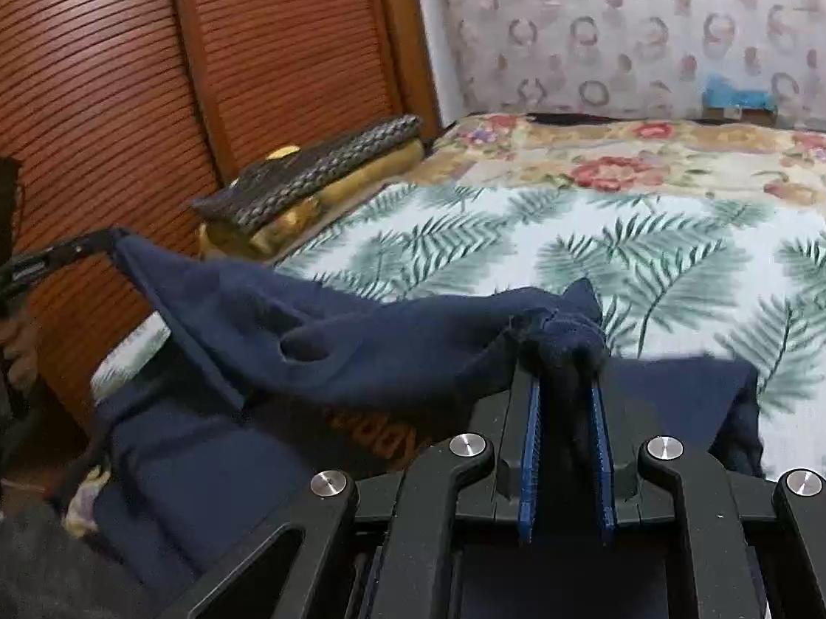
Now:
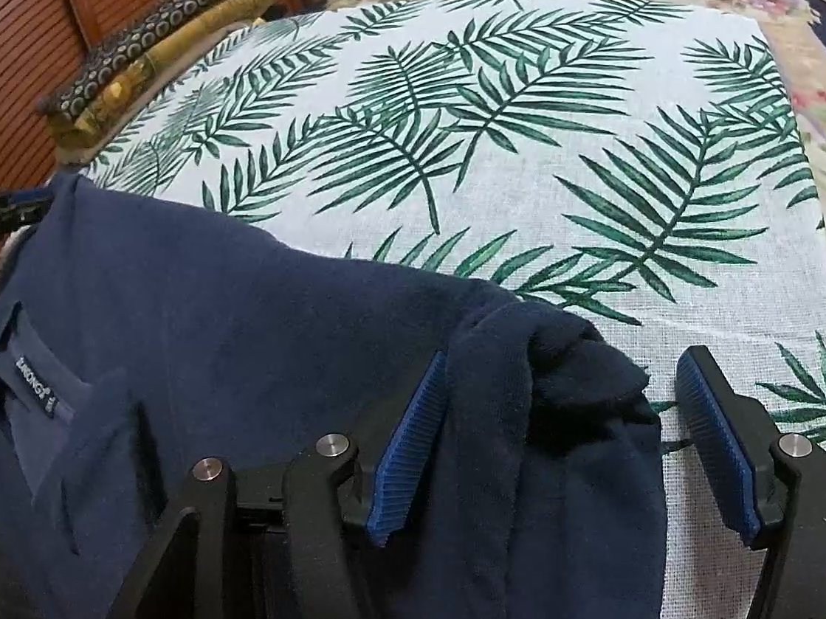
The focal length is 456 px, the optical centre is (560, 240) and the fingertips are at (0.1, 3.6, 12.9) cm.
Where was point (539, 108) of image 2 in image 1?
[683, 301]
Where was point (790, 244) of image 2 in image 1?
out of view
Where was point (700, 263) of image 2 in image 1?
[786, 400]
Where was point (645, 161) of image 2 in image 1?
[752, 338]
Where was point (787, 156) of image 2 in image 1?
out of view
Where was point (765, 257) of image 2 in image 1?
[823, 394]
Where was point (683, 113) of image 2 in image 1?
[774, 302]
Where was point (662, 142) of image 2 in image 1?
[762, 324]
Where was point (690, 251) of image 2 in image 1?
[780, 393]
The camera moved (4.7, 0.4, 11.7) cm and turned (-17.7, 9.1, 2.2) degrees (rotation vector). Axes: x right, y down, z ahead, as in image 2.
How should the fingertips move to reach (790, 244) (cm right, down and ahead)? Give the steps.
Match in image 1: out of view, so can't triangulate
Depth ≈ 15.1 cm
Right of the camera ≈ 8.4 cm
Down from the camera ≈ 0.2 cm
Offset = (right, down, depth) - fingertips = (8.4, 0.2, 15.1) - (0.1, 3.6, 12.9) = (8.3, -3.4, 2.2) cm
If I closed now, would that point be between the fingertips? no
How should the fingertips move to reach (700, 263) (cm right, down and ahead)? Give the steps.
Match in image 1: (786, 400)
Lens distortion: too large to triangulate
Depth ≈ 14.9 cm
Right of the camera ≈ 4.8 cm
Down from the camera ≈ 0.8 cm
Offset = (right, down, depth) - fingertips = (4.8, 0.8, 14.9) - (0.1, 3.6, 12.9) = (4.7, -2.8, 2.0) cm
If I closed now, would that point be between the fingertips? no
